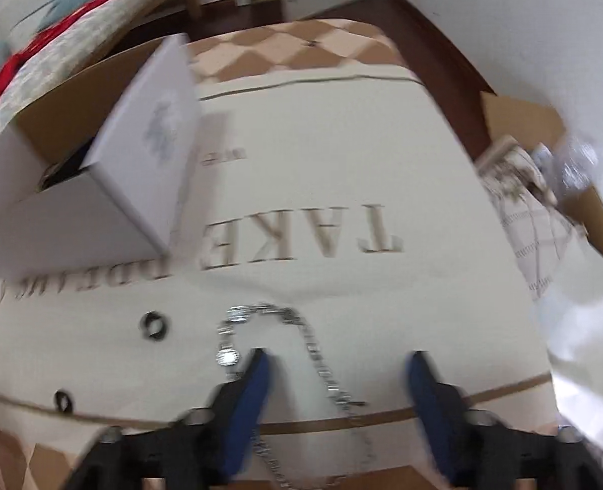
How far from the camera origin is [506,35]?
631 millimetres

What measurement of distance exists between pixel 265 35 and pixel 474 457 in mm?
364

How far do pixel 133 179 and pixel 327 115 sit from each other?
12.9cm

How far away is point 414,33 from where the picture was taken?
1166 millimetres

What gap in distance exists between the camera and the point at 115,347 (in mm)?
132

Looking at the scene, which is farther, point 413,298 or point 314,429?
point 413,298

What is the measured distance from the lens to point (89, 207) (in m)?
0.109

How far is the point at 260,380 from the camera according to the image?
0.101m

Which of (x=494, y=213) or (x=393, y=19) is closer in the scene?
(x=494, y=213)

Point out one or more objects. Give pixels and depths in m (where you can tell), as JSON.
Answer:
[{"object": "silver chain", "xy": [316, 356]}, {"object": "white cardboard box", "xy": [104, 198], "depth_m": 0.106}]

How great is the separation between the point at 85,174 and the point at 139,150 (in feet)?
0.116

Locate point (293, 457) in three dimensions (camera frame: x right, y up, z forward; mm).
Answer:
(-5, -84, 103)

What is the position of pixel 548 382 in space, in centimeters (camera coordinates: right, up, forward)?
(11.7, -6.3, 10.2)

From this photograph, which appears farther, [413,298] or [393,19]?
[393,19]

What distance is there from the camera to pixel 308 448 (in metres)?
0.105

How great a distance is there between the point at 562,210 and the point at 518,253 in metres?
0.263

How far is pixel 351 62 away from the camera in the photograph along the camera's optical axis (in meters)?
0.230

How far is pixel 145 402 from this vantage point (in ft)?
0.388
